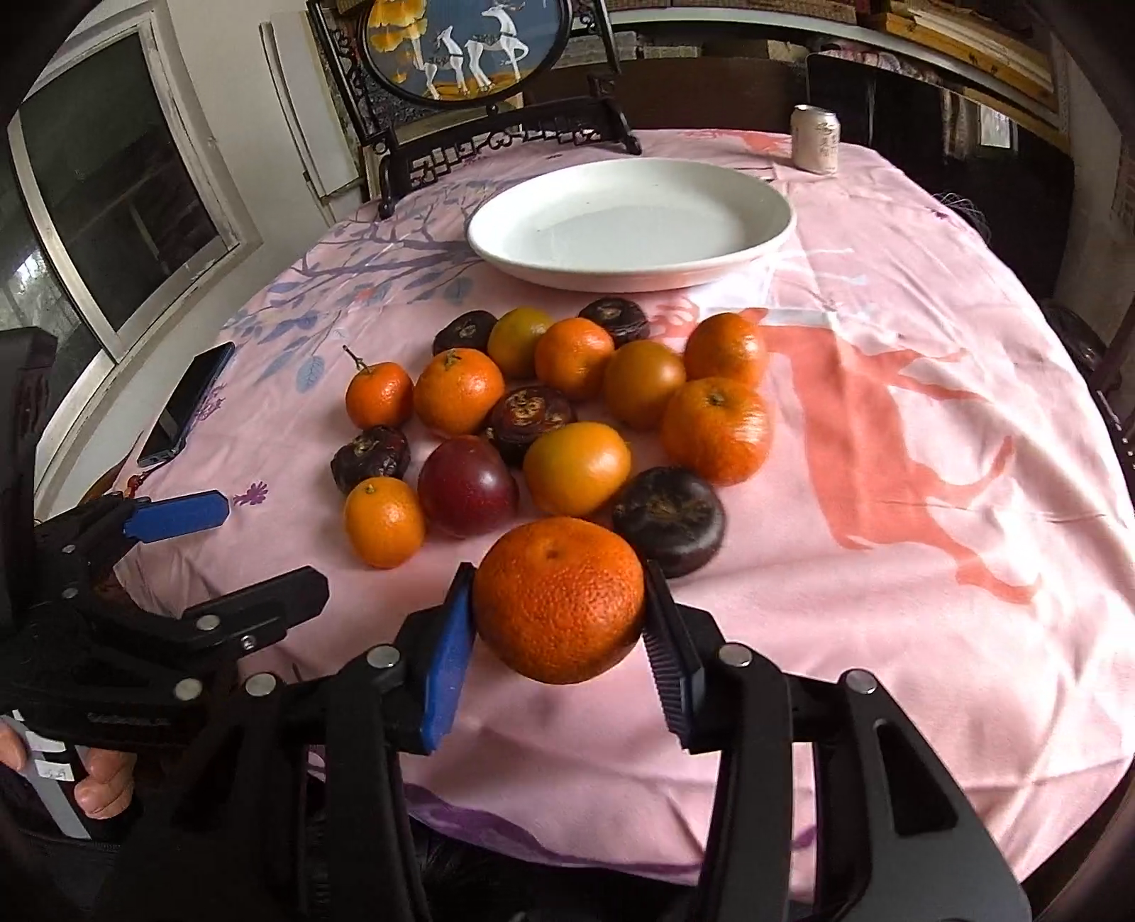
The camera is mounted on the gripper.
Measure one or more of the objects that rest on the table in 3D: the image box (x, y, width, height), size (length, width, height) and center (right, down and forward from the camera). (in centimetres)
- yellow-orange citrus fruit: [660, 378, 113, 107]; [3.7, 3.7, 2.6]; [5.7, -0.8, 15.9] cm
- yellow-orange citrus fruit: [343, 477, 83, 92]; [3.0, 2.7, 2.7]; [-7.1, 2.6, 16.2] cm

